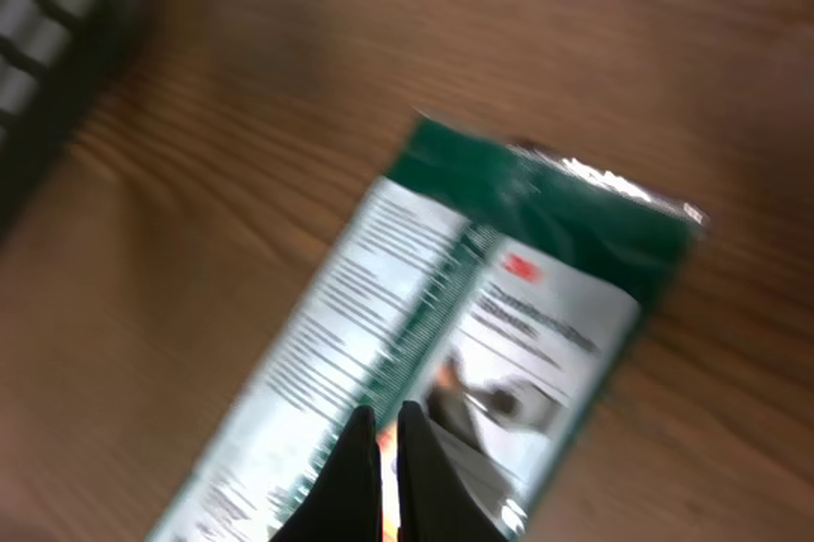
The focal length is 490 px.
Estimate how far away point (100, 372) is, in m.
0.279
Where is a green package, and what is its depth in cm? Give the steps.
Position in the image: (493, 277)
Endpoints: (304, 298), (558, 459)
Apparent size = sqrt((558 - 304)^2 + (459 - 298)^2) = 301 px
Real size: about 13.3 cm
Distance from the camera = focal length * real size / apparent size = 490 * 13.3 / 301 = 21.7 cm
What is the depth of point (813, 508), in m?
0.173
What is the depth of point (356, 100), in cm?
27.9
